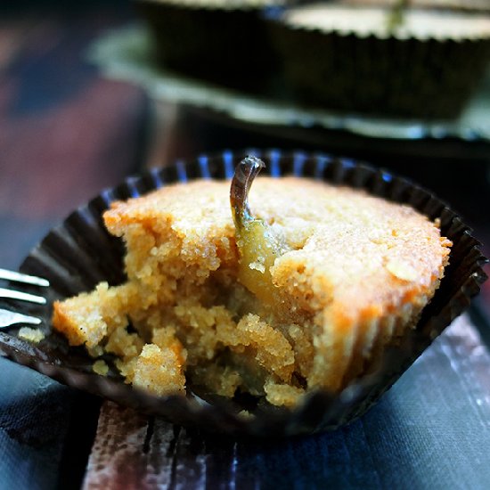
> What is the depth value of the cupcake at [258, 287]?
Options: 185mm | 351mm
185mm
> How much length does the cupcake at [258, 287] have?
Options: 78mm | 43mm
78mm
